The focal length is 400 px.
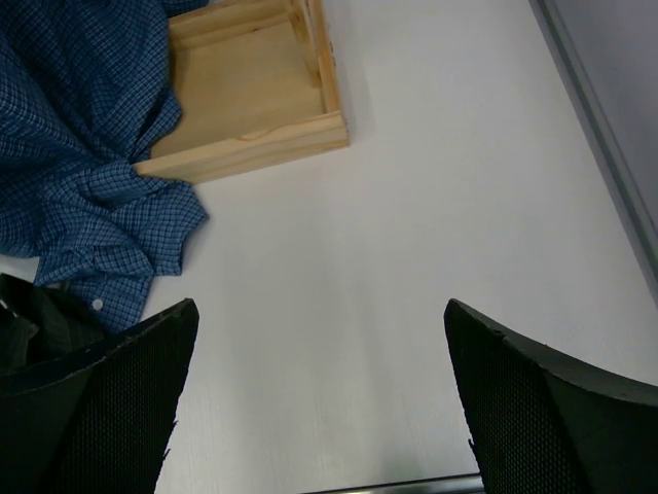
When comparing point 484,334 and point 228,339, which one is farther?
point 228,339

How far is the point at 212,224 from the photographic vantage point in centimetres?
49.7

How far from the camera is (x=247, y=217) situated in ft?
1.607

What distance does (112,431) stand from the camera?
3.54 inches

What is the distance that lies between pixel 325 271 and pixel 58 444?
381 millimetres

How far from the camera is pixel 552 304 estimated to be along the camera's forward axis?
15.54 inches

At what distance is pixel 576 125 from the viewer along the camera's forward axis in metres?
0.445

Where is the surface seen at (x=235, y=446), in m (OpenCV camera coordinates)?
(-0.096, 0.202, 0.413)

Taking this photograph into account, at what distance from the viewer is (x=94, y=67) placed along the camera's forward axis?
1.728 feet

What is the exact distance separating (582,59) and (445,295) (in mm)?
329

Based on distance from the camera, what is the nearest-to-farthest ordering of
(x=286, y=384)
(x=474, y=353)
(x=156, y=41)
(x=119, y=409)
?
(x=119, y=409) < (x=474, y=353) < (x=286, y=384) < (x=156, y=41)

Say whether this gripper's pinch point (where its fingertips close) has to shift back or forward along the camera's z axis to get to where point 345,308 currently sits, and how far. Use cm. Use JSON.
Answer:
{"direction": "forward", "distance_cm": 28.4}

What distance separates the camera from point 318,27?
0.473 metres

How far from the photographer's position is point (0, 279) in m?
0.469

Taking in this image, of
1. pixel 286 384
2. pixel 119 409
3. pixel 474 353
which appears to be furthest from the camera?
pixel 286 384

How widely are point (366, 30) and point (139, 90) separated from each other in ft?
1.019

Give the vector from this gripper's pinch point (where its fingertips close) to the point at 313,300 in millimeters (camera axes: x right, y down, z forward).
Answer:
(-14, 34, 294)

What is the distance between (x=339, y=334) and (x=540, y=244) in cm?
22.8

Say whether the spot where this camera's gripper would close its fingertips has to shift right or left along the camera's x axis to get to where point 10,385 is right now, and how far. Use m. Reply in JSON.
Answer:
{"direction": "left", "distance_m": 0.053}

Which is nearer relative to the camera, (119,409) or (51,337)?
(119,409)

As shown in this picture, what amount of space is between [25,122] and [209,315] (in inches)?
10.75

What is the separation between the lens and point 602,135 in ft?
1.433

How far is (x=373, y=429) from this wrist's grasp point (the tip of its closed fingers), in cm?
29.2

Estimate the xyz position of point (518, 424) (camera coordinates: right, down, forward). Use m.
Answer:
(0.044, 0.040, 0.092)

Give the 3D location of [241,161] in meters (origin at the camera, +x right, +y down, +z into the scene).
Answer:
(-0.106, -0.108, 0.487)

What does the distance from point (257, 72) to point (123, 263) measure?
30.6cm

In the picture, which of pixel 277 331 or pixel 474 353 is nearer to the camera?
pixel 474 353
